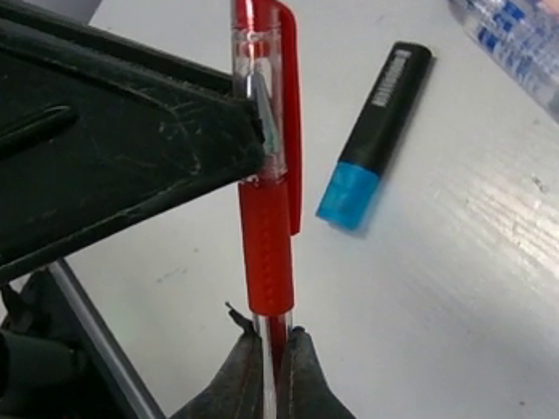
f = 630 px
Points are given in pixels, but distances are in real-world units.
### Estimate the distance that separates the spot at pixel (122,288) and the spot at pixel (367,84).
They're about 220 mm apart.

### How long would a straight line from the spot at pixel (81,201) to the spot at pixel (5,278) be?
Best guess: 21 mm.

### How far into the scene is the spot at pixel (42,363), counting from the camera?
Around 406 mm.

